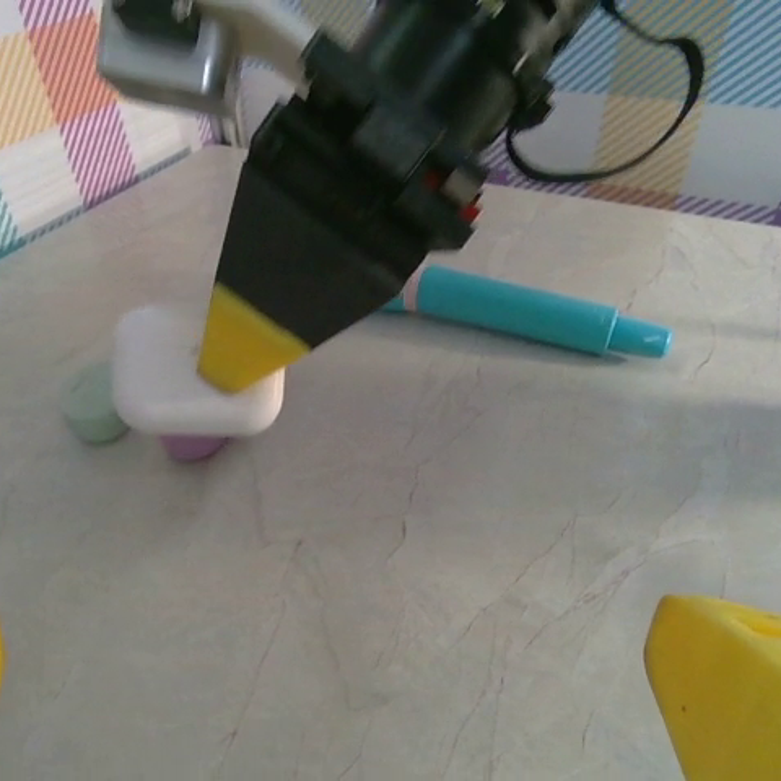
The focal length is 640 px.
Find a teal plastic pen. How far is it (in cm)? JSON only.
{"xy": [523, 309], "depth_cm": 43.1}
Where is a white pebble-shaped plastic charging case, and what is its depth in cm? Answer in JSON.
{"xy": [202, 391], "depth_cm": 22.2}
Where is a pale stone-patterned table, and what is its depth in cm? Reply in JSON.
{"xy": [459, 537], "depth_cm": 32.3}
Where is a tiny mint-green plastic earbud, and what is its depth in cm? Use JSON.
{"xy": [96, 404], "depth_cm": 38.4}
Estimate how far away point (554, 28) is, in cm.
19.1
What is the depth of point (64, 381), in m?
0.445
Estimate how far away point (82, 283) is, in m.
0.552
